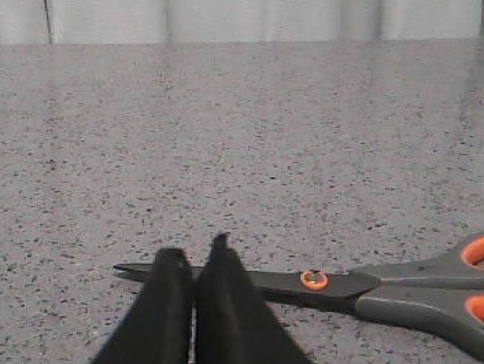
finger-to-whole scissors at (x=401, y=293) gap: 6.4in
